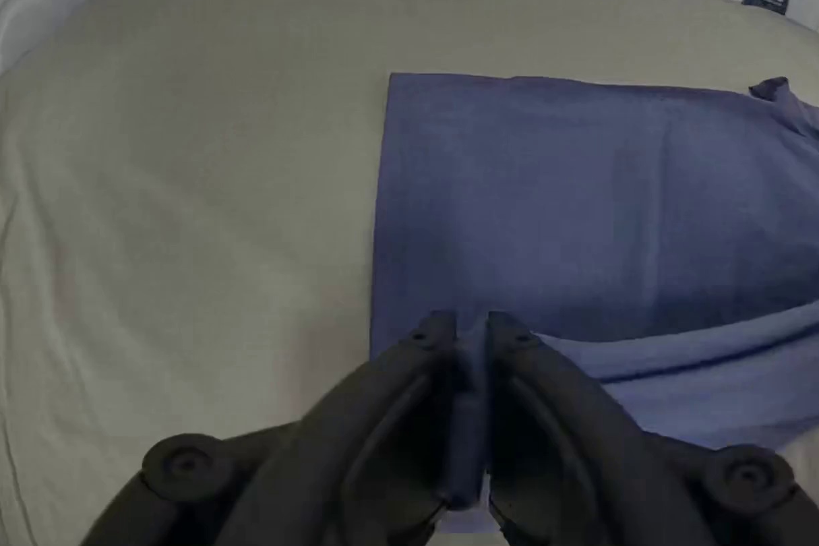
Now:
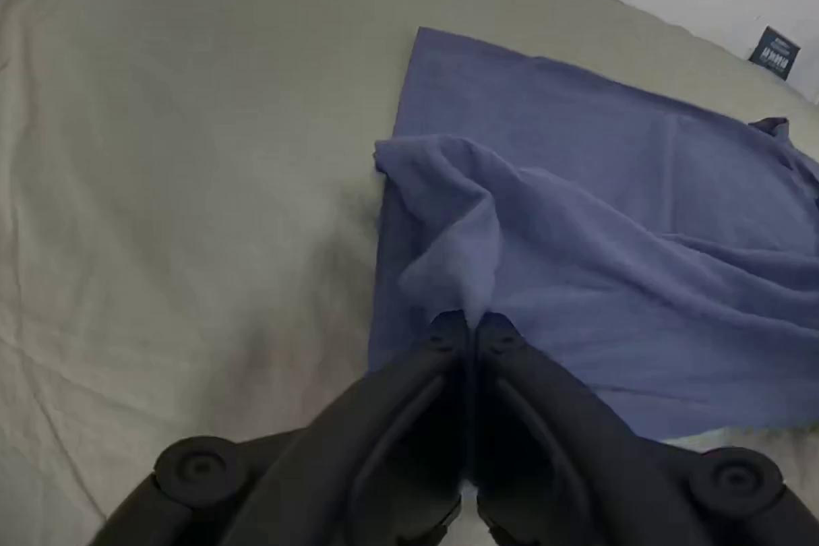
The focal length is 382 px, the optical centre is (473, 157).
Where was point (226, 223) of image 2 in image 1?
[248, 330]
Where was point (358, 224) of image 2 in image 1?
[360, 309]
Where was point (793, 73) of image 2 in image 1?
[791, 5]
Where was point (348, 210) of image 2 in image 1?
[349, 297]
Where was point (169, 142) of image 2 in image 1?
[181, 259]
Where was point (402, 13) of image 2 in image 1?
[372, 55]
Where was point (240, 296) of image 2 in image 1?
[275, 394]
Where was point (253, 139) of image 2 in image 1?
[253, 241]
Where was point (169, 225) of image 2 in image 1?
[202, 340]
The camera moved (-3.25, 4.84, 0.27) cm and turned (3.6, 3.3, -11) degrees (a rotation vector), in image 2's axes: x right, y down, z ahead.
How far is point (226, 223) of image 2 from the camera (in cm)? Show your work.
Same point in image 1: (248, 330)
Lens distortion: too large to triangulate
Depth ≈ 15.9 cm
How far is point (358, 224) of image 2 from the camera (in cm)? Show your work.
Same point in image 1: (360, 309)
Lens distortion: too large to triangulate
Depth ≈ 18.4 cm
